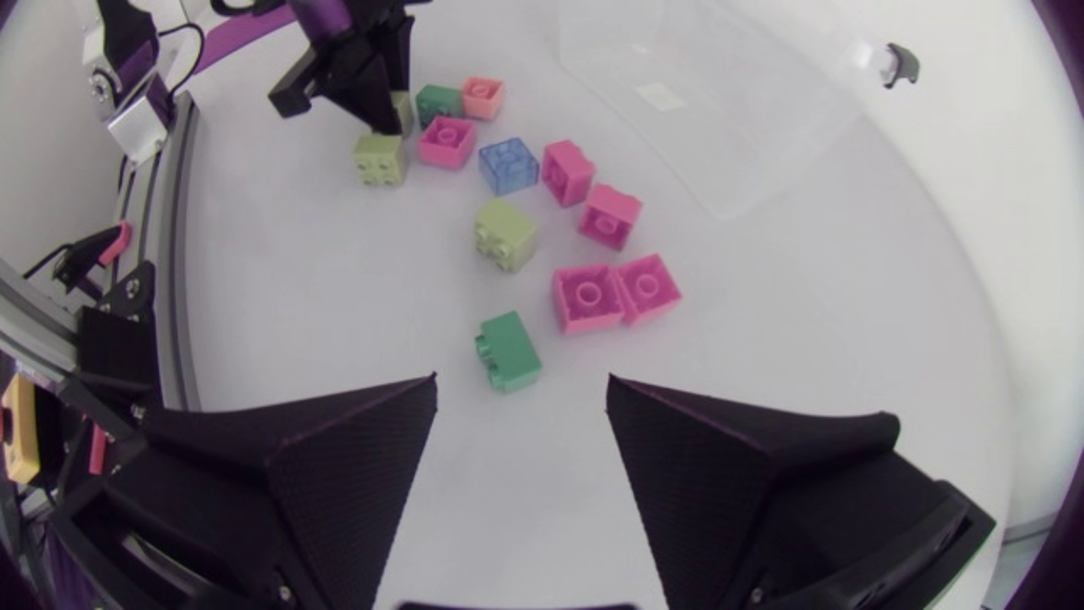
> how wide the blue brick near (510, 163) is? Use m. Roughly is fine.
0.04 metres.
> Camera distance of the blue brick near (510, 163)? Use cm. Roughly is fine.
25 centimetres.
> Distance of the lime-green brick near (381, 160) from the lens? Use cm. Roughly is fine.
23 centimetres.
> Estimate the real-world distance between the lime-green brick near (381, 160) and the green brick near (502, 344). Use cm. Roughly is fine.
15 centimetres.
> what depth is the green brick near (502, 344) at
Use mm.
179 millimetres.
